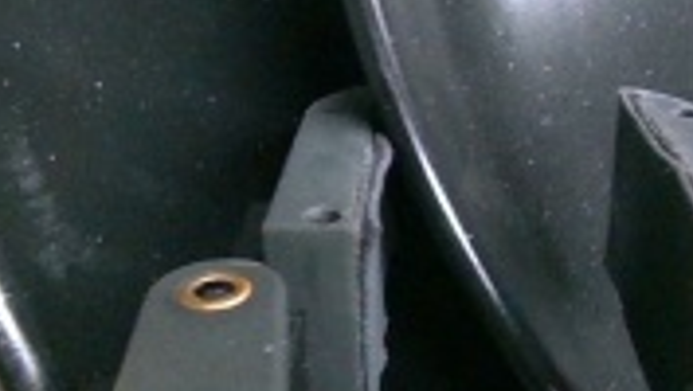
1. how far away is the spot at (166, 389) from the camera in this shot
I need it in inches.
2.5
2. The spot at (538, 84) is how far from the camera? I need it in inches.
5.0
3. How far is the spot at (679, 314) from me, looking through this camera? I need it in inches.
3.0
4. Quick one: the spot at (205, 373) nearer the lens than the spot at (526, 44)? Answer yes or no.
Yes.
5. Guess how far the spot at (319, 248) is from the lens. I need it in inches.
3.0
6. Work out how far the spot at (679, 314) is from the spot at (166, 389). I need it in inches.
1.8
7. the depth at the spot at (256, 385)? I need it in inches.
2.4
